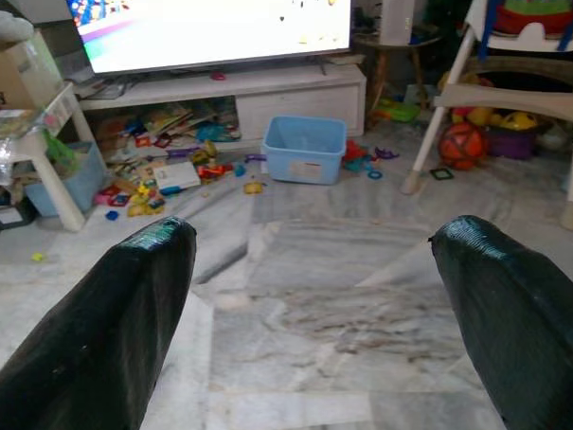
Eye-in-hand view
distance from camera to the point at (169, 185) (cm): 154
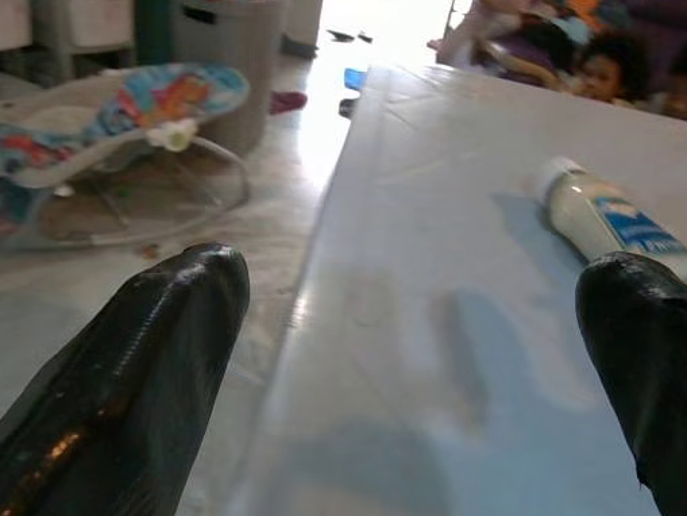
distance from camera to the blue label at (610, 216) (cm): 36
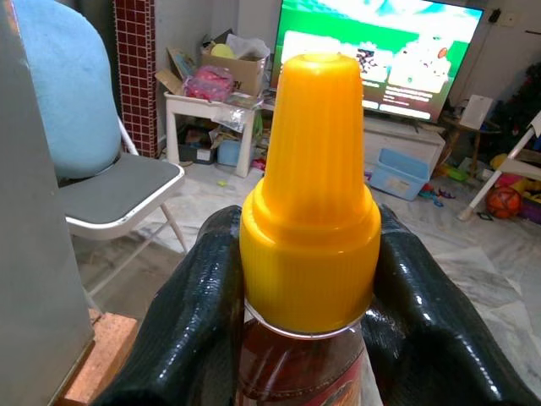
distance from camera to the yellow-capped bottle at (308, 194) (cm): 6
